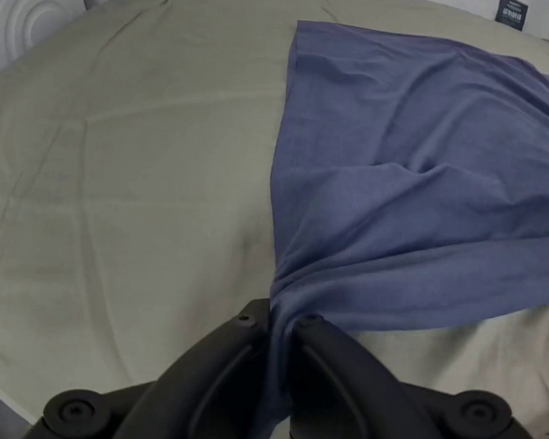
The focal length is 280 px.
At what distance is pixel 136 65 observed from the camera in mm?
314

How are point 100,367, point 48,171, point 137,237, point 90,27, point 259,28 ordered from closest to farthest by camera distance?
point 100,367
point 137,237
point 48,171
point 259,28
point 90,27

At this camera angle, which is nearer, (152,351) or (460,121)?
(152,351)

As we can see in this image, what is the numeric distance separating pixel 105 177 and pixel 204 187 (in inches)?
3.70

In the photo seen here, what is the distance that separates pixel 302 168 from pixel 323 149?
0.027 m

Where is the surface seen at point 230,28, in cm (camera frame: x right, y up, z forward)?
(-7.5, 30.9, 37.4)

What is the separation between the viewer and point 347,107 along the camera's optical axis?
0.236 meters

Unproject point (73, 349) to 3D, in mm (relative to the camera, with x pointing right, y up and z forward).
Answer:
(-127, -88, 135)

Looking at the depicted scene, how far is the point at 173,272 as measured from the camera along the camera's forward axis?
0.166 meters

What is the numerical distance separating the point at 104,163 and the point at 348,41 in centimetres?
32.7

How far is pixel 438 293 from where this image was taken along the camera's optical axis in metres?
0.147

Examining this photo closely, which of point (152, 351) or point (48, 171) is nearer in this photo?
point (152, 351)

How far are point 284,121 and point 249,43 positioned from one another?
194 millimetres

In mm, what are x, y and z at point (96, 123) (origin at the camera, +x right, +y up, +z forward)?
(-195, 98, 247)

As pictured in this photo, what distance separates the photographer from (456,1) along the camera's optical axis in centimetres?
70.4

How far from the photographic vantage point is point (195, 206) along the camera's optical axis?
7.54 inches

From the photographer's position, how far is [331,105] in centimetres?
24.0

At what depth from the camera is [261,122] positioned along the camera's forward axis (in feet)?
0.776

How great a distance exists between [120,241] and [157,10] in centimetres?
62.1

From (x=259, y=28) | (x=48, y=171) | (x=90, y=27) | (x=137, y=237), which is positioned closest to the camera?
(x=137, y=237)

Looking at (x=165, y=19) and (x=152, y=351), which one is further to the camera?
(x=165, y=19)

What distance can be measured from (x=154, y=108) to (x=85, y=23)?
64.2 centimetres

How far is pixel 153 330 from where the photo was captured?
147mm
